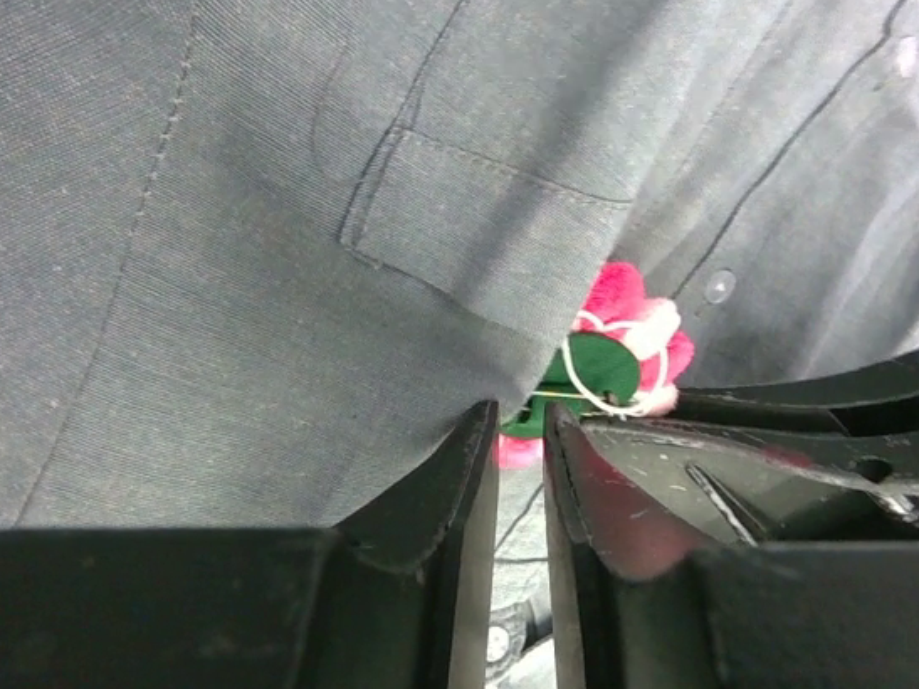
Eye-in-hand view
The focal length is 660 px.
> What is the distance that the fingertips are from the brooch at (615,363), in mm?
It's 29 mm.
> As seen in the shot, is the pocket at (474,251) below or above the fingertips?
In the shot, the pocket at (474,251) is above the fingertips.
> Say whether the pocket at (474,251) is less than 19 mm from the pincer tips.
no
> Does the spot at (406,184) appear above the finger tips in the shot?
Yes.
